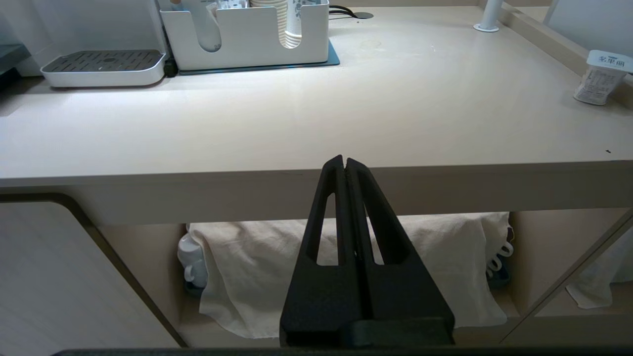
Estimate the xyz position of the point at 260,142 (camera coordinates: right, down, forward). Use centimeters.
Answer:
(-7.4, -5.2, 42.5)

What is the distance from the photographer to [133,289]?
0.554 meters

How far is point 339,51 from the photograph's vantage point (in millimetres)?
653

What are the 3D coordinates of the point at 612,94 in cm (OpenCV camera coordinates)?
(47.0, -13.7, 50.7)

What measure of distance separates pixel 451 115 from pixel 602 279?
0.658 metres

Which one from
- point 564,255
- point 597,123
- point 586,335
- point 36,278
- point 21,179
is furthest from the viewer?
point 586,335

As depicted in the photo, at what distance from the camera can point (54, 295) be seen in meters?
0.551

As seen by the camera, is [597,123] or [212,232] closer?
[597,123]

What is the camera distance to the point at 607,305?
77.4cm

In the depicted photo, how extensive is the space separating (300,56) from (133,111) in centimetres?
29.5

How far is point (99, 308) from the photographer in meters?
0.593

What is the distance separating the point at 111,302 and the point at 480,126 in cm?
68.3

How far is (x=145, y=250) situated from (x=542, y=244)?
2.606ft

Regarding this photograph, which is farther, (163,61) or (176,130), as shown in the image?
(163,61)

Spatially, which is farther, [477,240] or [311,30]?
[477,240]

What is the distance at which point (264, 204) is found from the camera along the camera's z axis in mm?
423

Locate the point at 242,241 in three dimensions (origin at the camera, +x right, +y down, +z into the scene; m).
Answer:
(-0.163, 0.132, 0.707)

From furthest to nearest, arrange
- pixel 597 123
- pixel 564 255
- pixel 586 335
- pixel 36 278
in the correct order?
1. pixel 586 335
2. pixel 564 255
3. pixel 36 278
4. pixel 597 123

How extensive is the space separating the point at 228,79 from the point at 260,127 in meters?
0.172

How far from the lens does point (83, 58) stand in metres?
0.563

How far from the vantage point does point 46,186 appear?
1.277 ft

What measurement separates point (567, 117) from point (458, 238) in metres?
0.316

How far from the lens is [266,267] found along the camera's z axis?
28.53 inches
